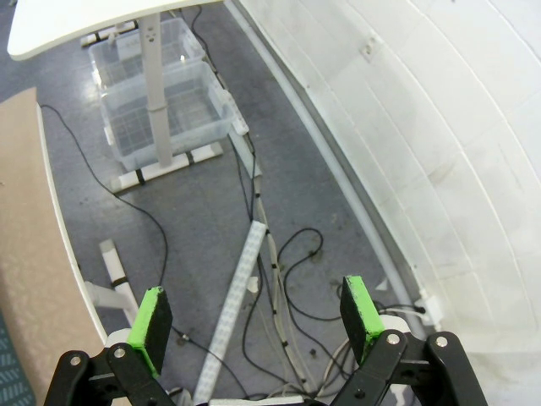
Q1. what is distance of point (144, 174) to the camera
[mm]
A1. 1202 millimeters

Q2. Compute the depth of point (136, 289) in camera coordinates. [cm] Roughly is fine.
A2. 109 centimeters

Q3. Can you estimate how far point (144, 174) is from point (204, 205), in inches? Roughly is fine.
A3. 11 inches

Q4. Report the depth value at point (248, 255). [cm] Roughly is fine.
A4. 121 centimeters

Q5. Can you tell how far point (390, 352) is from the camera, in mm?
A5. 86 millimeters

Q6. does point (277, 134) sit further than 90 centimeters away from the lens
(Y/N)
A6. Y

